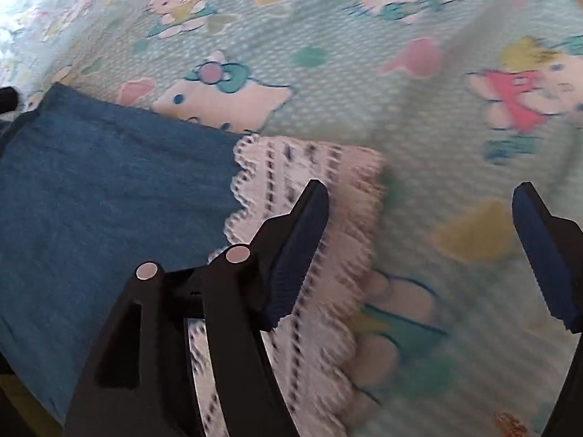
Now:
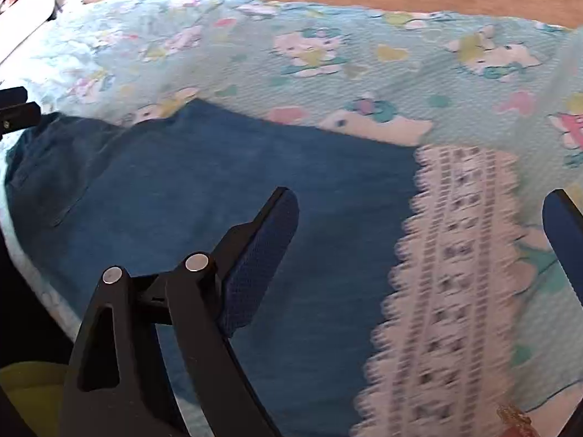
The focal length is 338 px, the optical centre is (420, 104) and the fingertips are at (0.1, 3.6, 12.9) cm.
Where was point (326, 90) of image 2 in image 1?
[182, 52]
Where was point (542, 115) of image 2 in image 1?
[457, 73]
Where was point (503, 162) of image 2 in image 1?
[353, 169]
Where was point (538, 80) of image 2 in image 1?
[456, 20]
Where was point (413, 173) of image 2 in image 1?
[230, 180]
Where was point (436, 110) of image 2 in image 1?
[302, 70]
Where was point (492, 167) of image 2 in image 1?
[337, 178]
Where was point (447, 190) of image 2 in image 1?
[271, 211]
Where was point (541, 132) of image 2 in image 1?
[452, 102]
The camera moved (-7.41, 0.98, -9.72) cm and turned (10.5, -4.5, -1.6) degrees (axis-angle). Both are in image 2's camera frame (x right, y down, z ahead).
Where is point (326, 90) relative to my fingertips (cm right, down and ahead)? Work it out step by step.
In image 1: (182, 52)
Lens distortion: too large to triangulate
Depth by eye ≈ 33.0 cm
Right of the camera ≈ -9.4 cm
Down from the camera ≈ -1.4 cm
From the fingertips = (right, down, depth) - fingertips = (-9.4, -1.4, 33.0) - (0.1, 3.6, 12.9) = (-9.5, -5.0, 20.1) cm
Between the fingers? no
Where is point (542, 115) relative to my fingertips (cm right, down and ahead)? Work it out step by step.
In image 1: (457, 73)
Lens distortion: too large to triangulate
Depth by eye ≈ 29.6 cm
Right of the camera ≈ 11.2 cm
Down from the camera ≈ 1.0 cm
From the fingertips = (right, down, depth) - fingertips = (11.2, 1.0, 29.6) - (0.1, 3.6, 12.9) = (11.1, -2.6, 16.7) cm
Between the fingers? no
